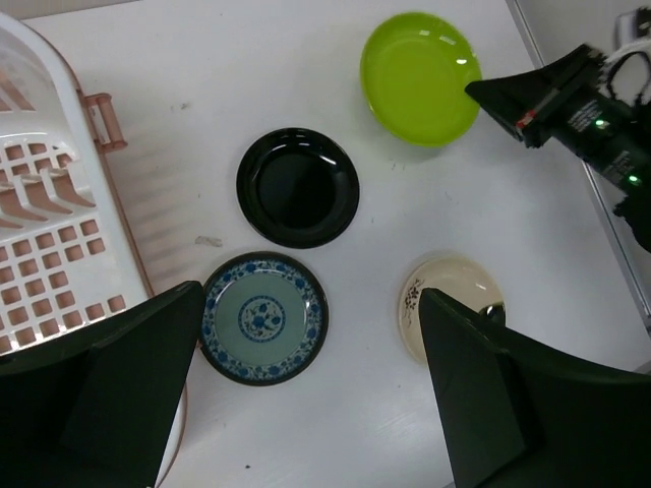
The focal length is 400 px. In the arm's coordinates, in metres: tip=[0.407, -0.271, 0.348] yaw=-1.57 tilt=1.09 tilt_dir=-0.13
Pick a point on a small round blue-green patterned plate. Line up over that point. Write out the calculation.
Small round blue-green patterned plate: at (265, 314)
Where the gripper would land: (249, 313)
Error right in the image ≈ 0.019 m
Error up in the image ≈ -0.001 m
Image right, in the arm's axes = (cos(yaw), sin(yaw)) = (cos(-1.57), sin(-1.57)) = (0.001, -1.000)
Image up, in the arm's axes = (-sin(yaw), cos(yaw)) = (1.000, 0.001)
Move = error right × image right + error up × image up = 0.019 × (0.001, -1.000) + (-0.001) × (1.000, 0.001) = (-0.001, -0.019) m
New position = tip + move = (0.407, -0.271) + (-0.001, -0.019) = (0.406, -0.290) m
Length of the move = √((-0.001)² + (-0.019)²) = 0.019 m
Lined up before moving (within 0.02 m)? 0.019 < 0.02, so yes
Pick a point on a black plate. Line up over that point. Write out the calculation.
Black plate: at (297, 178)
Where the gripper would land: (249, 313)
Error right in the image ≈ 0.049 m
Error up in the image ≈ 0.165 m
Image right, in the arm's axes = (cos(yaw), sin(yaw)) = (cos(-1.57), sin(-1.57)) = (0.001, -1.000)
Image up, in the arm's axes = (-sin(yaw), cos(yaw)) = (1.000, 0.001)
Move = error right × image right + error up × image up = 0.049 × (0.001, -1.000) + 0.165 × (1.000, 0.001) = (0.165, -0.049) m
New position = tip + move = (0.407, -0.271) + (0.165, -0.049) = (0.572, -0.320) m
Length of the move = √(0.165² + (-0.049)²) = 0.172 m
Lined up before moving (within 0.02 m)? 0.172 ≥ 0.02, so no
